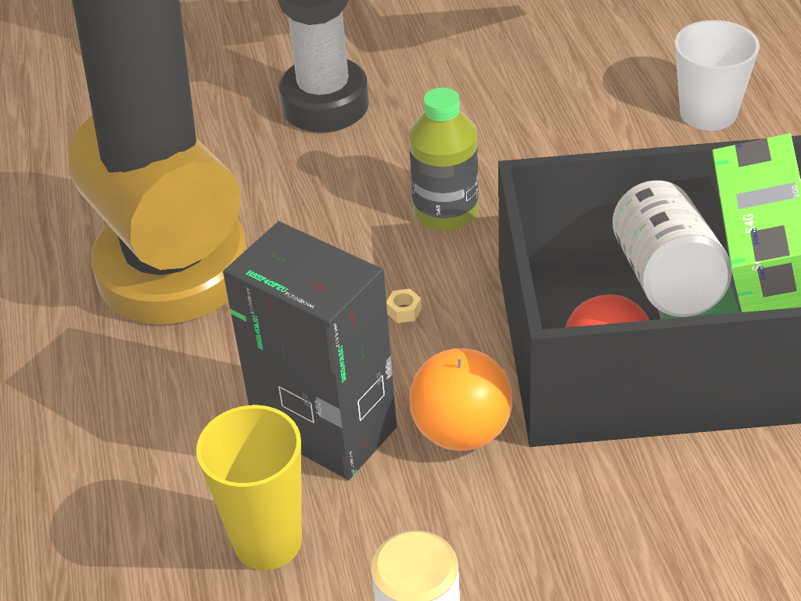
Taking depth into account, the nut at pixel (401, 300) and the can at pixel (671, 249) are 26.3 cm apart.
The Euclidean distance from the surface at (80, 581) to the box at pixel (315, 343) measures 24.7 cm.
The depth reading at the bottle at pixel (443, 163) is 122.5 cm.
